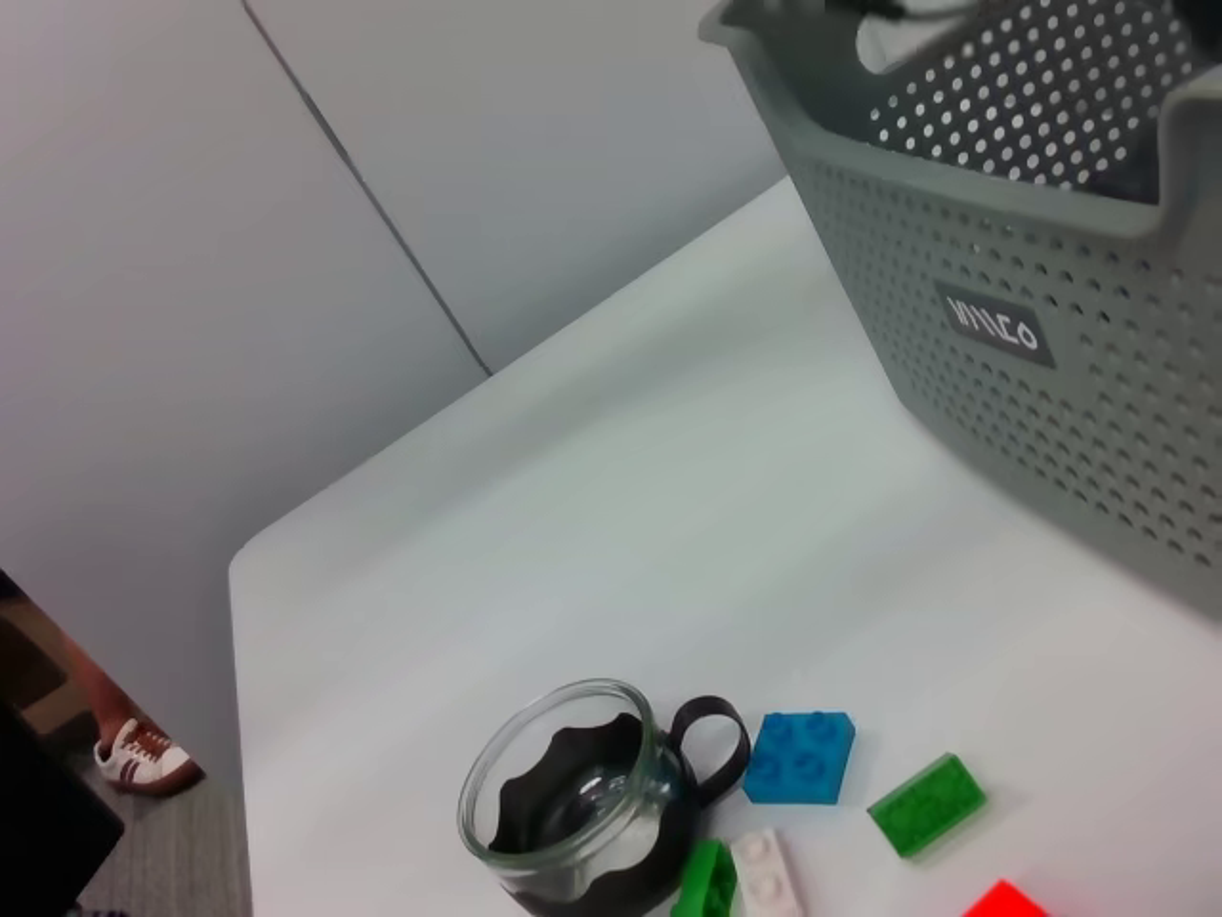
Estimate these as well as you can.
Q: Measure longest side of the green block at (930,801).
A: About 3.2 cm.
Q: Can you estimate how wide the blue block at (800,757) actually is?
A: About 3.3 cm.
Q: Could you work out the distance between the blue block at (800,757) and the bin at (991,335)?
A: About 15.1 cm.
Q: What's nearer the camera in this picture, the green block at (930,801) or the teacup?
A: The green block.
